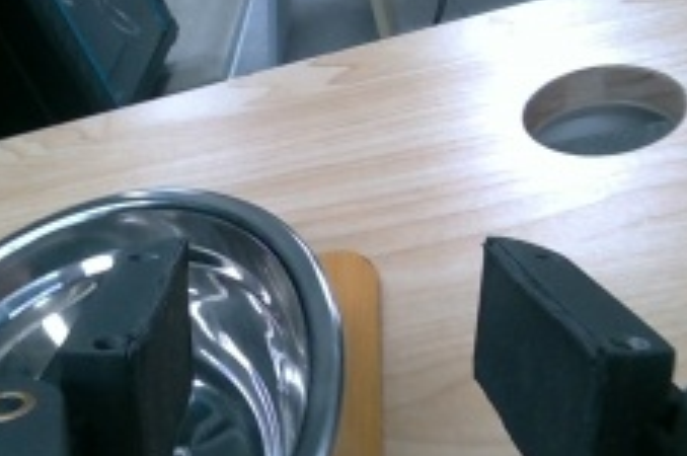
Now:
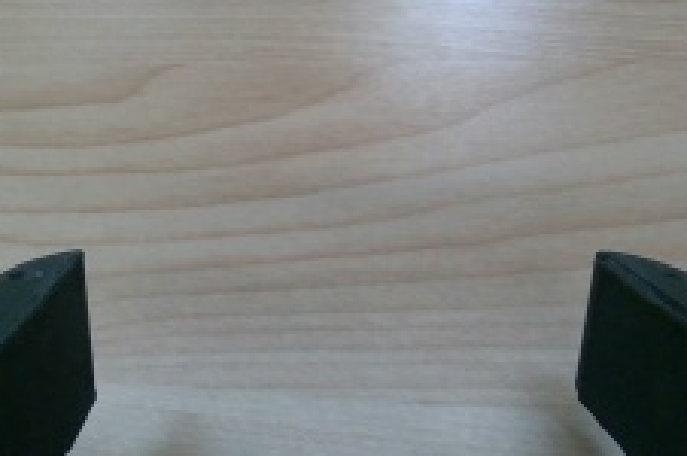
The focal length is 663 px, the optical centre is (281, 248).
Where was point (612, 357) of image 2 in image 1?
on the gripper
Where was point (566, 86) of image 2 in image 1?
out of view
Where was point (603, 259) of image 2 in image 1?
on the gripper
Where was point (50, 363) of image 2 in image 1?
on the gripper
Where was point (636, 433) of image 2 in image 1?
on the gripper
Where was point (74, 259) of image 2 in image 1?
on the gripper
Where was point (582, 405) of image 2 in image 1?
on the gripper
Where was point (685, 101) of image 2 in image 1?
out of view
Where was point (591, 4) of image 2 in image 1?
out of view
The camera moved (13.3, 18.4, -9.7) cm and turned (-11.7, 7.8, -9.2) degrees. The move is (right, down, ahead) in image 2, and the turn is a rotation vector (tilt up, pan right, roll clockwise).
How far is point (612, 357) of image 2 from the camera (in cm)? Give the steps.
In image 1: it moves with the camera, so can't triangulate
Estimated depth ≈ 8.4 cm
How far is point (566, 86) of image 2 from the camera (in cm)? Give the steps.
In image 1: out of view, so can't triangulate
Estimated depth ≈ 14.8 cm
